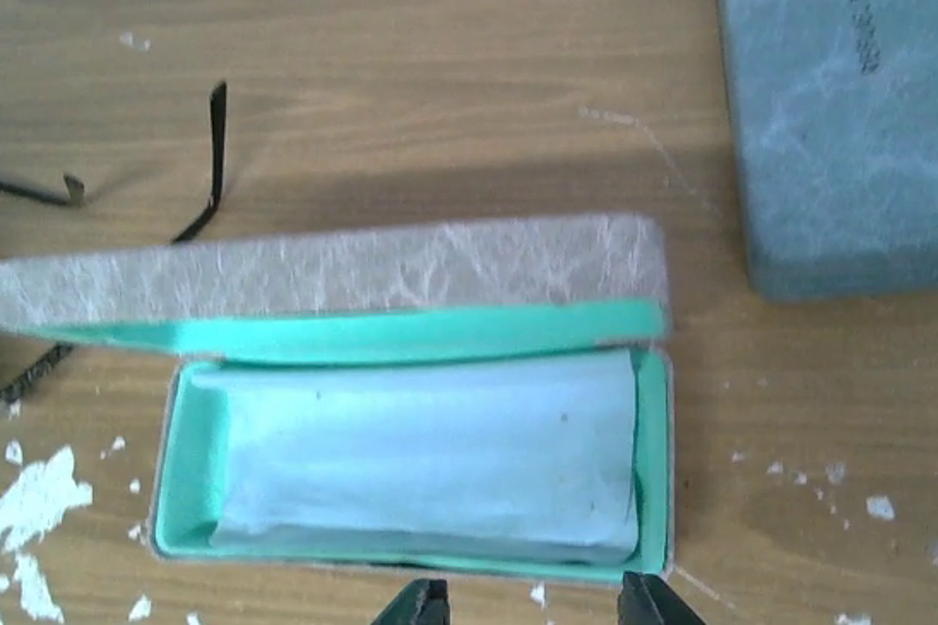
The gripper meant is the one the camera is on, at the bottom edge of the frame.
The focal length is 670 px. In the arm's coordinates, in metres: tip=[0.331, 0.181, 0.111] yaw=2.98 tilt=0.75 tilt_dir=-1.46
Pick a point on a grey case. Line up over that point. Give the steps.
Grey case: at (884, 142)
Going straight down, the gripper lands at: (616, 589)
Offset right in the image ≈ 0.074 m
Offset up in the image ≈ 0.106 m
Image right, in the arm's axes = (cos(yaw), sin(yaw)) = (cos(2.98), sin(2.98)) = (-0.987, 0.161)
Image up, in the arm's axes = (-sin(yaw), cos(yaw)) = (-0.161, -0.987)
Move = offset right × image right + offset up × image up = 0.074 × (-0.987, 0.161) + 0.106 × (-0.161, -0.987) = (-0.090, -0.093) m
Target = tip + move = (0.331, 0.181) + (-0.090, -0.093) = (0.241, 0.088) m
Distance to move = √((-0.090)² + (-0.093)²) = 0.129 m
Already lined up (within 0.02 m)? 0.129 ≥ 0.02, so no
